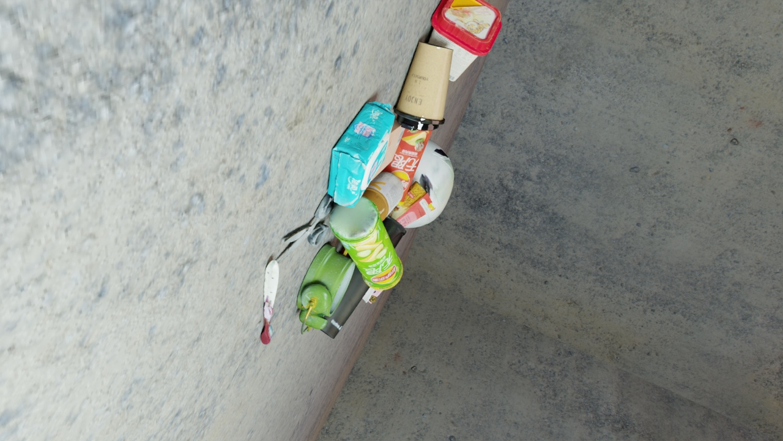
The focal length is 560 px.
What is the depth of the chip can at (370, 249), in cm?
86.5
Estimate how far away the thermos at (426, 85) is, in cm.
97.0
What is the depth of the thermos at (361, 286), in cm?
103.6
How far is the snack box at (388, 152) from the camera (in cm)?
98.3
